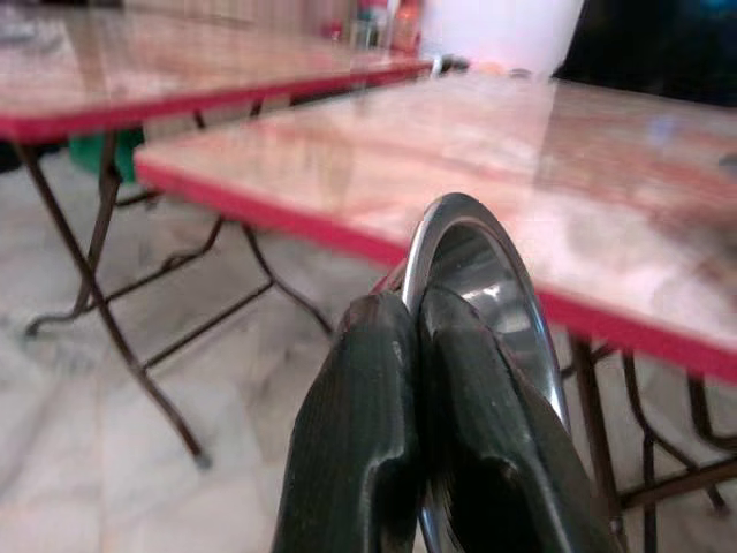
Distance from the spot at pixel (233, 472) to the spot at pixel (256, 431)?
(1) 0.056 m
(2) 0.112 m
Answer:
(2) 0.112 m
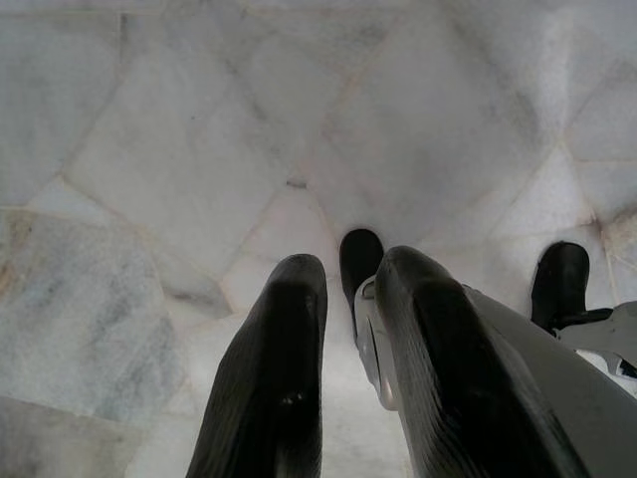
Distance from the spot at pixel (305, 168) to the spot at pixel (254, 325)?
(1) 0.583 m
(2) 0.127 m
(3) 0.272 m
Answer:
(1) 0.583 m
